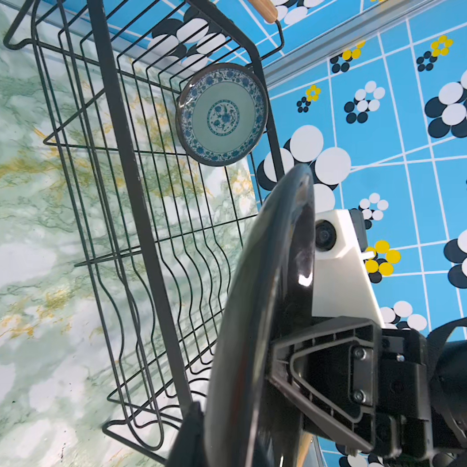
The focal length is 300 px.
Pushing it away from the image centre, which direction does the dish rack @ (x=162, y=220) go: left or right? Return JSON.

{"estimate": "left"}

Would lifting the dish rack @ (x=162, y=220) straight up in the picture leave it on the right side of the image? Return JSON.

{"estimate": "no"}

